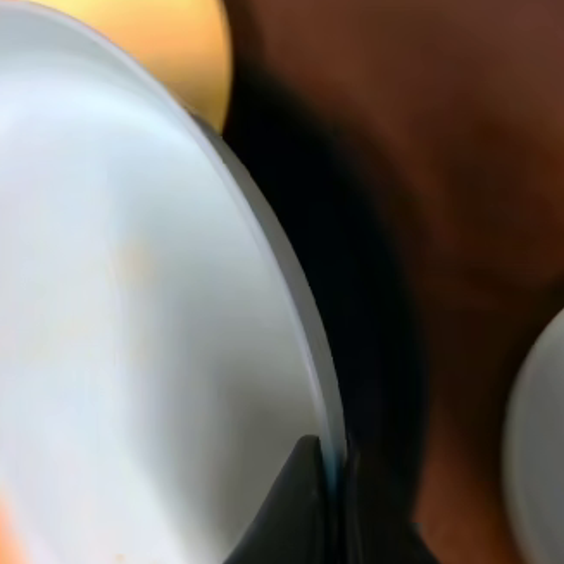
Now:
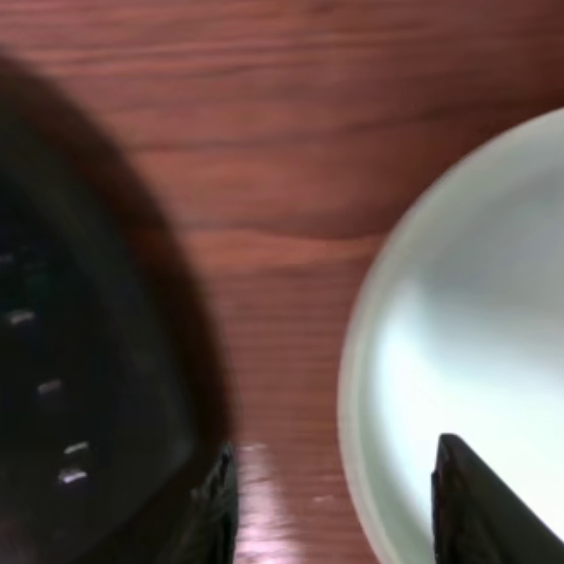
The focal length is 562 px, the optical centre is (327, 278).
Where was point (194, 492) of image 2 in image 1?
on the gripper
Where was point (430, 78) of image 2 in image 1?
out of view
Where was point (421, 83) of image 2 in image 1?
out of view
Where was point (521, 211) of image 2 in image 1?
out of view
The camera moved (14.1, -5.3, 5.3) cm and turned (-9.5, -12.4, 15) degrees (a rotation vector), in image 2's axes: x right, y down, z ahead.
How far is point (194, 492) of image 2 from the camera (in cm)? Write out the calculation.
Match in image 1: it moves with the camera, so can't triangulate
Depth ~ 7.1 cm
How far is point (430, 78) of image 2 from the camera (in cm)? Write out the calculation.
Match in image 1: out of view, so can't triangulate
Depth ~ 20.0 cm
